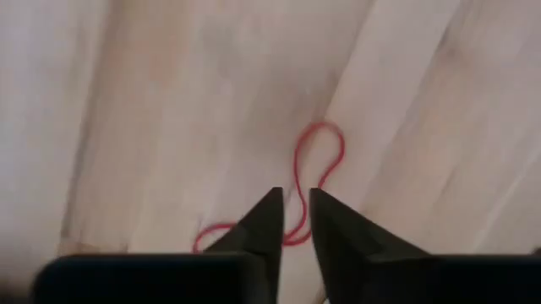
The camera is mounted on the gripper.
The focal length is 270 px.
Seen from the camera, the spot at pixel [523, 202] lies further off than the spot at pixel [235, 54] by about 25 mm.
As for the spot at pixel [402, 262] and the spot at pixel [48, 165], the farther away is the spot at pixel [48, 165].
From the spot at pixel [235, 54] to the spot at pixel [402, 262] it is 143 mm.
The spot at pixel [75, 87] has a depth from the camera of 161 mm.
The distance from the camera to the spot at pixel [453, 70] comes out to 161 mm.
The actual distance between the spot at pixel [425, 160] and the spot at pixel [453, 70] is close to 57 mm.
